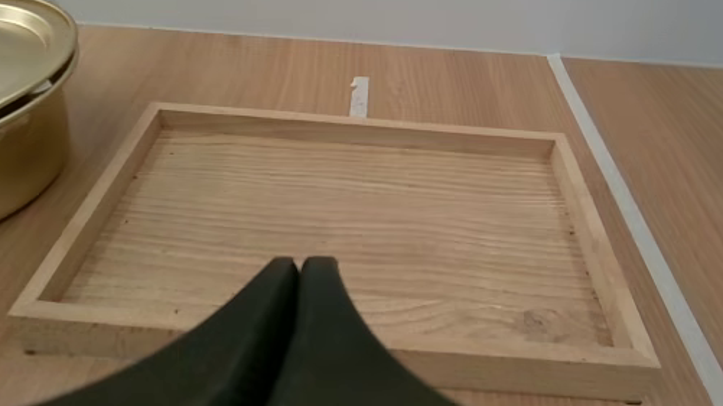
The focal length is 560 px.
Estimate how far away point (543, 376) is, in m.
0.225
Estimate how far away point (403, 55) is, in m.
0.468
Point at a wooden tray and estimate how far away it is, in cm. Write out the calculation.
Pixel: (332, 227)
Edge pixels: (68, 225), (619, 270)
Apparent span = sqrt((619 - 68)**2 + (270 - 225)**2) = 553 px
True span ~ 26.0 cm
Depth = focal length * true span / apparent span = 560 * 26.0 / 553 = 26.3 cm
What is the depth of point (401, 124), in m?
0.345
